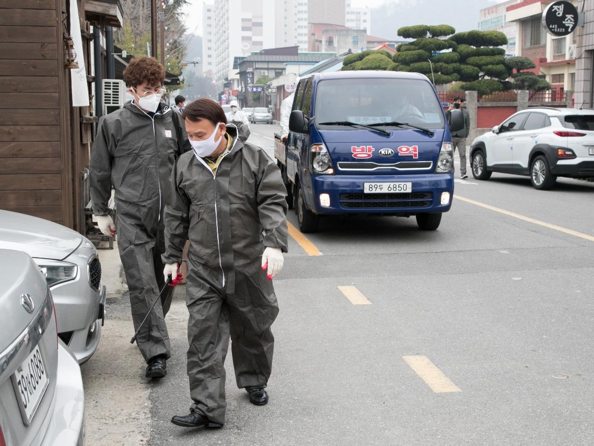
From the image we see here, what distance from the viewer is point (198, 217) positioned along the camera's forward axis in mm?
4112

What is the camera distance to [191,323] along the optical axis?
4.11 metres

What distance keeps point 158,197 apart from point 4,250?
87.0 inches

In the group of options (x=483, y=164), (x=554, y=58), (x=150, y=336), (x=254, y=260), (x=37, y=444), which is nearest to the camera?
(x=37, y=444)

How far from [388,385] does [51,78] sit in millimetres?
4391

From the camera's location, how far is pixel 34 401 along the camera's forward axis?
7.89ft

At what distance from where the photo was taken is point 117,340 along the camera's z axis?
570 cm

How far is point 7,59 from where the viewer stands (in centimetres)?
721

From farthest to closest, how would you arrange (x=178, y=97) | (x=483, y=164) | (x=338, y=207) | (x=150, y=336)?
(x=178, y=97)
(x=483, y=164)
(x=338, y=207)
(x=150, y=336)

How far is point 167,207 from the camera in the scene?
167 inches

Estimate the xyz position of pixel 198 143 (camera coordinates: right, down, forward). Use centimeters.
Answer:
(-49, -40, 403)

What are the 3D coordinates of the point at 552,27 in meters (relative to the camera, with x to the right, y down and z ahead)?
(6.90, -5.26, 21.78)

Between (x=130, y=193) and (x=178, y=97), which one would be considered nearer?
(x=130, y=193)

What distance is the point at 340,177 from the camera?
9354mm

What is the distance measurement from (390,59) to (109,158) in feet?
158

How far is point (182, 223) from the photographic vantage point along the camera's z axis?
4.21 meters

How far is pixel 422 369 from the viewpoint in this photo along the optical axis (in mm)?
4937

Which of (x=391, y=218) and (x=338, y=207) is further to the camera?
(x=391, y=218)

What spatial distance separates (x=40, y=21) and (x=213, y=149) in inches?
155

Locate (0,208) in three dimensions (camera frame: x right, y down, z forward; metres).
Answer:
(-2.72, -0.13, 7.47)

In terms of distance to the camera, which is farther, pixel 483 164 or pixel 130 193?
pixel 483 164

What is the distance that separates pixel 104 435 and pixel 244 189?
55.0 inches

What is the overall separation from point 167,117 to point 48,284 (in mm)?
1335
